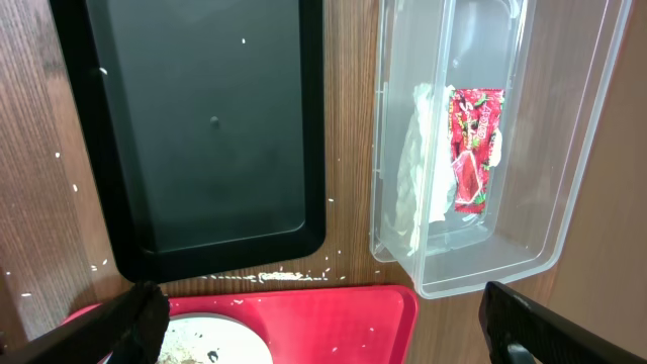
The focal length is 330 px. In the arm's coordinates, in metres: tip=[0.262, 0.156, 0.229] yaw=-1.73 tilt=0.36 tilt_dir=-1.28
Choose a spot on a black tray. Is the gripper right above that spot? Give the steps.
Black tray: at (198, 95)
Going straight down, the gripper lands at: (241, 146)
Gap right in the image: about -0.034 m
Gap up in the image: about 0.047 m
Image right, in the arm's axes = (cos(yaw), sin(yaw)) = (cos(-1.73), sin(-1.73)) = (-0.159, -0.987)
Image up, in the arm's axes = (-sin(yaw), cos(yaw)) = (0.987, -0.159)
Move = gap right * image right + gap up * image up = -0.034 * (-0.159, -0.987) + 0.047 * (0.987, -0.159) = (0.052, 0.026) m
Goal = tip + move = (0.262, 0.156) + (0.052, 0.026) = (0.314, 0.182) m
Length of the move = sqrt(0.052^2 + 0.026^2) = 0.058 m
Lined up (within 0.02 m)? 0.058 >= 0.02, so no
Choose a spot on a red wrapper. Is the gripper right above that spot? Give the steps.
Red wrapper: at (475, 102)
Going straight down, the gripper lands at: (241, 146)
Gap right in the image: about 0.232 m
Gap up in the image: about 0.041 m
Image right, in the arm's axes = (cos(yaw), sin(yaw)) = (cos(-1.73), sin(-1.73)) = (-0.159, -0.987)
Image up, in the arm's axes = (-sin(yaw), cos(yaw)) = (0.987, -0.159)
Move = gap right * image right + gap up * image up = 0.232 * (-0.159, -0.987) + 0.041 * (0.987, -0.159) = (0.004, -0.236) m
Goal = tip + move = (0.262, 0.156) + (0.004, -0.236) = (0.266, -0.080) m
Length of the move = sqrt(0.004^2 + (-0.236)^2) = 0.236 m
Lined up (within 0.02 m)? 0.236 >= 0.02, so no
